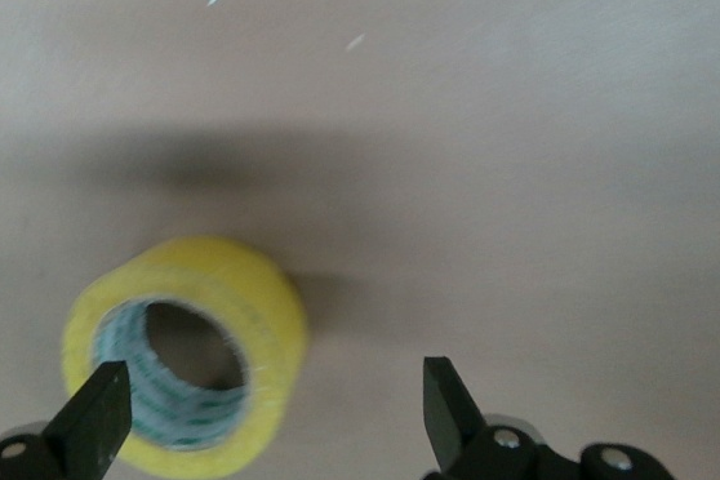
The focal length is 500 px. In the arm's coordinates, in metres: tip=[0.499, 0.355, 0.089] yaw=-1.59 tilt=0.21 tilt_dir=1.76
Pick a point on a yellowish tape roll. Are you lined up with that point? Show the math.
Yellowish tape roll: at (194, 432)
Where the gripper would land: (318, 288)
Offset right in the picture ≈ -0.052 m
Offset up in the picture ≈ -0.061 m
Picture right, in the arm's axes = (cos(yaw), sin(yaw)) = (cos(-1.59), sin(-1.59)) = (-0.019, -1.000)
Picture up, in the arm's axes = (-sin(yaw), cos(yaw)) = (1.000, -0.019)
Move = offset right × picture right + offset up × picture up = -0.052 × (-0.019, -1.000) + (-0.061) × (1.000, -0.019) = (-0.060, 0.053) m
New position = tip + move = (0.499, 0.355) + (-0.060, 0.053) = (0.439, 0.408) m
Length of the move = √((-0.060)² + 0.053²) = 0.080 m
Lined up (within 0.02 m)? 0.080 ≥ 0.02, so no
